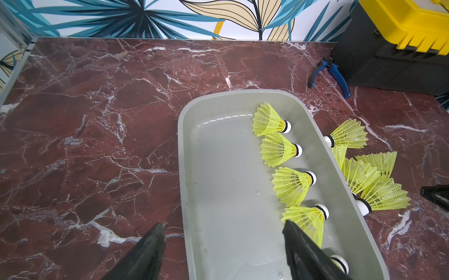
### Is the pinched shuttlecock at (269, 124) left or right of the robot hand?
I'm going with right.

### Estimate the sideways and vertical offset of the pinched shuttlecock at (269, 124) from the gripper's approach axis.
The alignment correction needed for the pinched shuttlecock at (269, 124) in the end effector's frame is 8.7 cm right and 2.4 cm down.

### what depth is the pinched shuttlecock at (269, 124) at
The pinched shuttlecock at (269, 124) sits about 30.4 cm away.

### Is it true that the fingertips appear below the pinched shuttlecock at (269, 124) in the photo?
Yes.

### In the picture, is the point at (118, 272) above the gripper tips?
No.

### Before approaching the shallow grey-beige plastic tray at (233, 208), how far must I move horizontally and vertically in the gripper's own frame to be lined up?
To line the gripper up with the shallow grey-beige plastic tray at (233, 208) in its own frame, it should move 1.6 cm right and 13.8 cm down.

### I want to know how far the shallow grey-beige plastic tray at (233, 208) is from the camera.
Its depth is about 27.5 cm.

